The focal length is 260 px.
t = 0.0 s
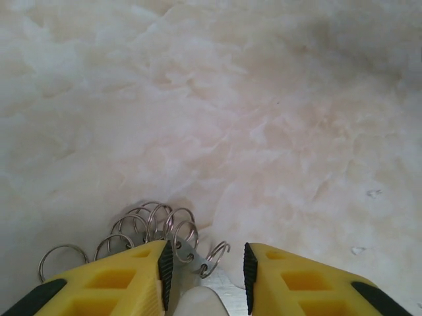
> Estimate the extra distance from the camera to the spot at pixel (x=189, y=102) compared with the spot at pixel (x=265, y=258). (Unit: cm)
approximately 12 cm
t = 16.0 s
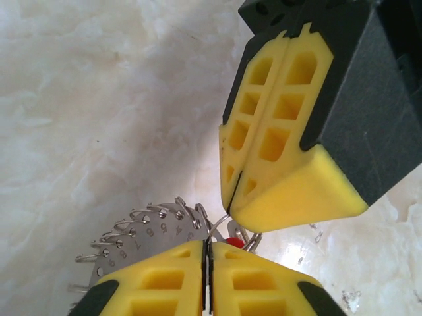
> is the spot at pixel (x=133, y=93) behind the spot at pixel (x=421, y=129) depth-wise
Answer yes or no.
yes
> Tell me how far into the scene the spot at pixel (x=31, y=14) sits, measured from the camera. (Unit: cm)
approximately 23 cm
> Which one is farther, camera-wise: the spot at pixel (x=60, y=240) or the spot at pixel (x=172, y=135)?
the spot at pixel (x=172, y=135)
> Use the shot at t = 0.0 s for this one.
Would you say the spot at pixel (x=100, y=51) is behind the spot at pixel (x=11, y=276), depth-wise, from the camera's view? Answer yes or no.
yes
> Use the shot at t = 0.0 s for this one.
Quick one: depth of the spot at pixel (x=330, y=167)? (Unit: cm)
approximately 20 cm
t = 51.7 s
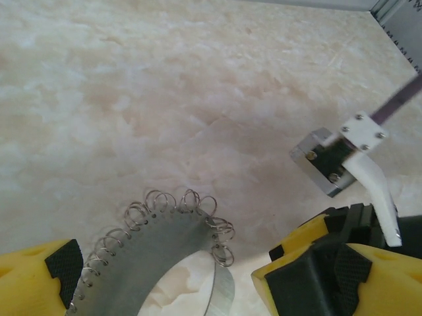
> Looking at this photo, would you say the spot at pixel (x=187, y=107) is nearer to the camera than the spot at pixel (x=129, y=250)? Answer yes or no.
no
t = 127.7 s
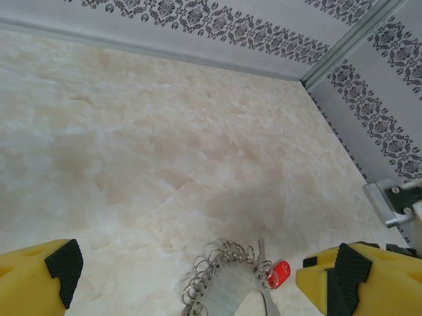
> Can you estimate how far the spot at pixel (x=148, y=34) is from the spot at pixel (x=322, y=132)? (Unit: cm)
approximately 46 cm
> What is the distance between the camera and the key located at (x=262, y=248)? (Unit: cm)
approximately 36 cm
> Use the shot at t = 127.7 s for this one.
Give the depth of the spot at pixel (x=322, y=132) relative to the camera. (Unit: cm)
approximately 64 cm
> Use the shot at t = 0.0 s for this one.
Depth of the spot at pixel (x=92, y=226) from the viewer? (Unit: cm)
approximately 14 cm
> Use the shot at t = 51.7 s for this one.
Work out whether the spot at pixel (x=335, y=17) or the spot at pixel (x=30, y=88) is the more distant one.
the spot at pixel (x=335, y=17)
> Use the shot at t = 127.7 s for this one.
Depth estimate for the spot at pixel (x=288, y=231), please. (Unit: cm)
approximately 40 cm
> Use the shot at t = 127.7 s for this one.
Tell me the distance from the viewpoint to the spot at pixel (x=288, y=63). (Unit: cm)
approximately 71 cm
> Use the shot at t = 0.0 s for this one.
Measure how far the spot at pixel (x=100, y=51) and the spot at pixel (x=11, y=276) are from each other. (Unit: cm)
approximately 16 cm
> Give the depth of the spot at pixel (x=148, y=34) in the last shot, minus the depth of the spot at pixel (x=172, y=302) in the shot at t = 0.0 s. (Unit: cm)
34 cm
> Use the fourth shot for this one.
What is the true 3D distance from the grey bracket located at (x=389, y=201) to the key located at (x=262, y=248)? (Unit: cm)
approximately 19 cm
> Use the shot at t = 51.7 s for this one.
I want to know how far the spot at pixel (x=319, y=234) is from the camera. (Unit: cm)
approximately 21 cm
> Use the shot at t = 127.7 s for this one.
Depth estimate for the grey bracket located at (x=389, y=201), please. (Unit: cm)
approximately 22 cm
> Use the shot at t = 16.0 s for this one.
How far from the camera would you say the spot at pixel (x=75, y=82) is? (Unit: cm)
approximately 21 cm
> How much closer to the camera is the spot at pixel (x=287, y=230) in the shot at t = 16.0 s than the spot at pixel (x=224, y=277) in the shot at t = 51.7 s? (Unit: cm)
5 cm
